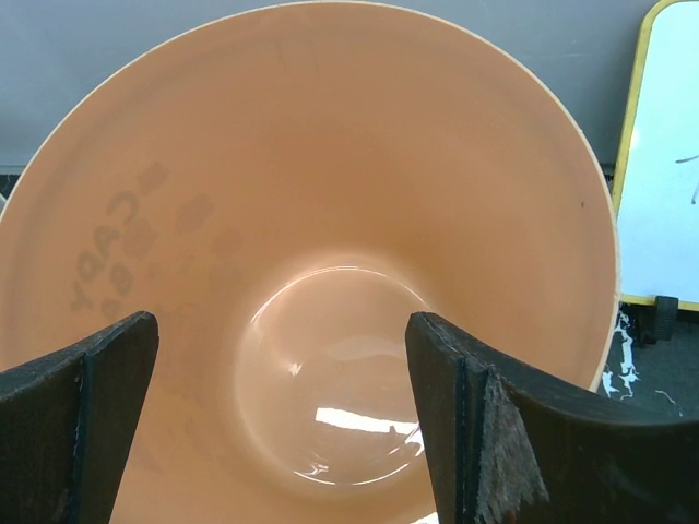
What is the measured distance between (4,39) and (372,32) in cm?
40.6

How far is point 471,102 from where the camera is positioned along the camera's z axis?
8.56 inches

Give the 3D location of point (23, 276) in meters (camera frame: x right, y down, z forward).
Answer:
(-0.146, 0.007, 0.199)

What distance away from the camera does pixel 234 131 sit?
0.894 ft

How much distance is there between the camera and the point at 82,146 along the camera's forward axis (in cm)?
22.2

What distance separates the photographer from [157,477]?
22.0cm

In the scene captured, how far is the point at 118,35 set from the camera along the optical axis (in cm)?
40.5

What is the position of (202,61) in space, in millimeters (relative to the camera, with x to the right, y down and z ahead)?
(-76, -103, 237)

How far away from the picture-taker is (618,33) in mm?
361

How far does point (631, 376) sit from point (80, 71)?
55.5cm

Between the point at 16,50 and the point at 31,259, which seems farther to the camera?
the point at 16,50

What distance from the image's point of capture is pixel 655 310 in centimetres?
35.6

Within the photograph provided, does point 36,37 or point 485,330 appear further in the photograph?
point 36,37

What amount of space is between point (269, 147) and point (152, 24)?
208 millimetres

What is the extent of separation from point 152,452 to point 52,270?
0.104m

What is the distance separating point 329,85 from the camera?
25.7cm

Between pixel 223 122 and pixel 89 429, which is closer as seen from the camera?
pixel 89 429
